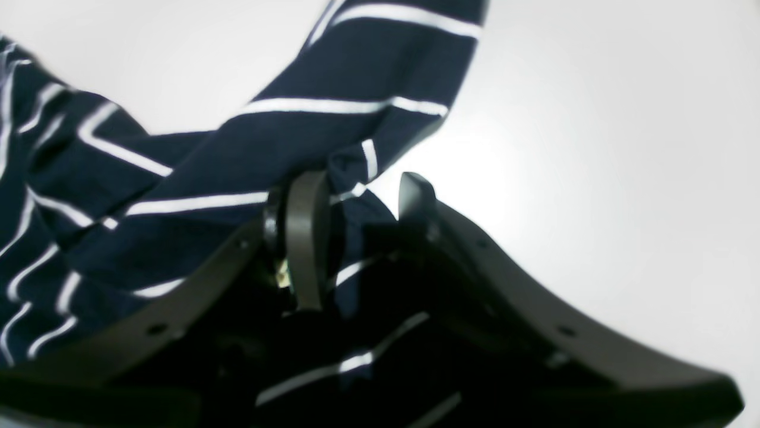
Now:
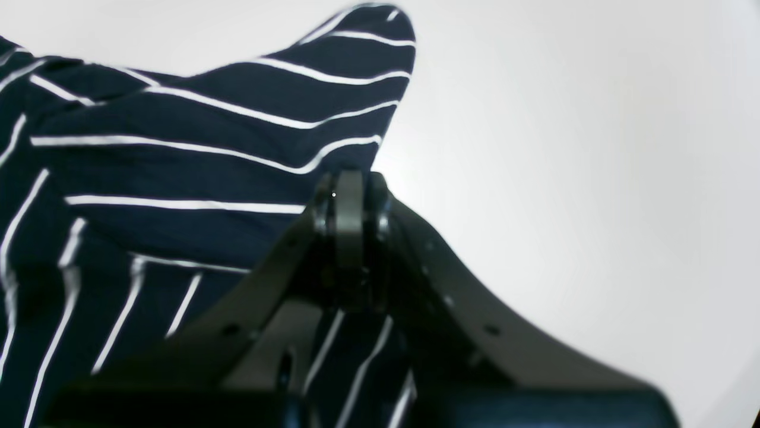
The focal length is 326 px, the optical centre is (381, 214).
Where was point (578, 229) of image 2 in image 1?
out of view
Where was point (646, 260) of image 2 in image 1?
out of view
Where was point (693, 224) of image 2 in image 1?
out of view
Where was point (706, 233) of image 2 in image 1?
out of view
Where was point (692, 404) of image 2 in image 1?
out of view
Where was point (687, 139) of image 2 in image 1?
out of view
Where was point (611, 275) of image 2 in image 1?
out of view
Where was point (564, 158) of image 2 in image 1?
out of view
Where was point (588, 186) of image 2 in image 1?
out of view
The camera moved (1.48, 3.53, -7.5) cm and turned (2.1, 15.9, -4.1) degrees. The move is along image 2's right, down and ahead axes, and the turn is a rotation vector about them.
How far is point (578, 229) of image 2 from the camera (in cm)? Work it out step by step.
In image 1: out of view, so can't triangulate
Depth ≈ 20.5 cm
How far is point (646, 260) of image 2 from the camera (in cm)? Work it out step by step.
In image 1: out of view, so can't triangulate
Depth ≈ 21.1 cm
